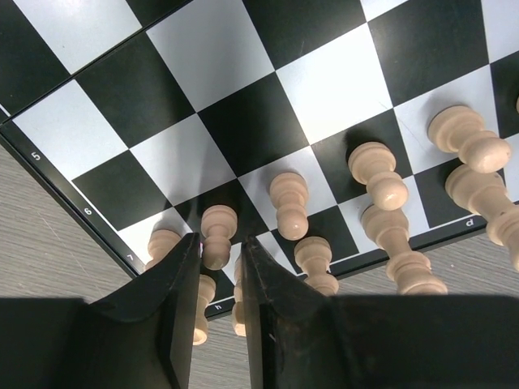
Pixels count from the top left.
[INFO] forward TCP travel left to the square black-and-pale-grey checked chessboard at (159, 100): 2.6 centimetres
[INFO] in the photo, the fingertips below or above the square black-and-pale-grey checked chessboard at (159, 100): below
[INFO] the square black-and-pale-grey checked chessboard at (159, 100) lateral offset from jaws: 2.1 centimetres to the left
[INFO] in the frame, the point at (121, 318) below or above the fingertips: below
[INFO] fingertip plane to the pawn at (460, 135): 0.7 centimetres
